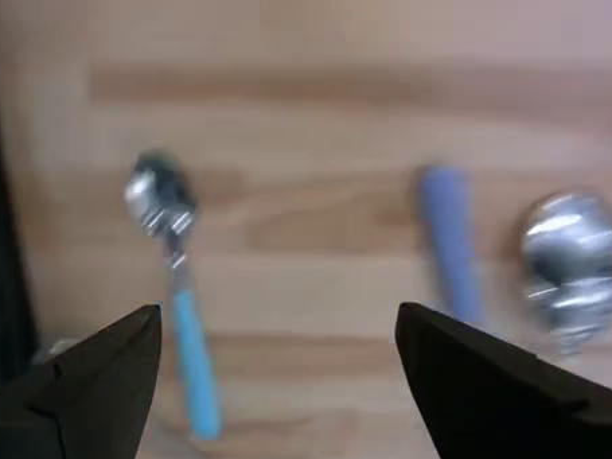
**If the light blue handle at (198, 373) were pushed directly away from the centre of the photo, which way would it move in the image, right or left?**
left

**To move the light blue handle away from the middle of the image, do I slide it left or right?**
left

